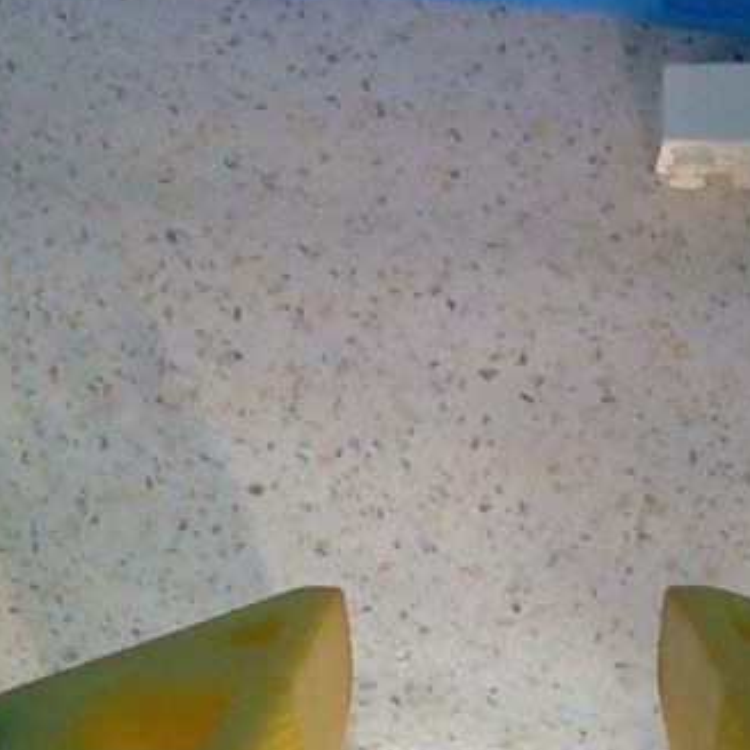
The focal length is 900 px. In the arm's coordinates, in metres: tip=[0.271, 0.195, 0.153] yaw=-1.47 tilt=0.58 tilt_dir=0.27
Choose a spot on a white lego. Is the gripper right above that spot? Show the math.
White lego: pixel (732, 124)
Going straight down, the gripper lands at: (562, 496)
Offset right in the image ~ 0.042 m
Offset up in the image ~ 0.087 m
Image right, in the arm's axes = (cos(yaw), sin(yaw)) = (cos(-1.47), sin(-1.47)) = (0.101, -0.995)
Image up, in the arm's axes = (-sin(yaw), cos(yaw)) = (0.995, 0.101)
Move = offset right * image right + offset up * image up = 0.042 * (0.101, -0.995) + 0.087 * (0.995, 0.101) = (0.091, -0.033) m
Target = tip + move = (0.271, 0.195) + (0.091, -0.033) = (0.362, 0.162) m
Distance to move = sqrt(0.091**2 + (-0.033)**2) = 0.097 m
Lined up (within 0.02 m)? 0.097 >= 0.02, so no
